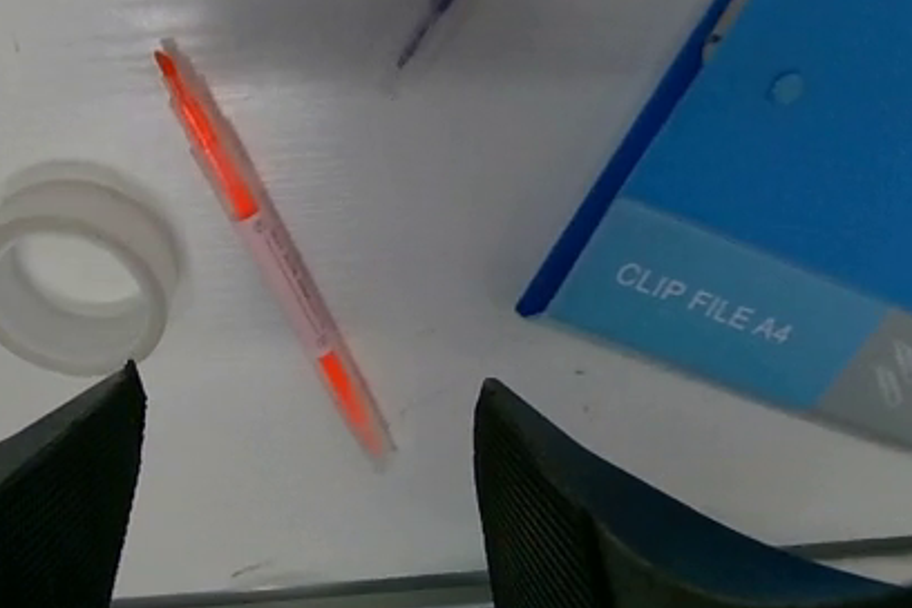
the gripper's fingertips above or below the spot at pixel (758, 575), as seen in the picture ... above
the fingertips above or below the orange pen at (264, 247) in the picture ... below
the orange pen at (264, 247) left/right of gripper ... left
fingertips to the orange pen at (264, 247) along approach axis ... 7.5 cm
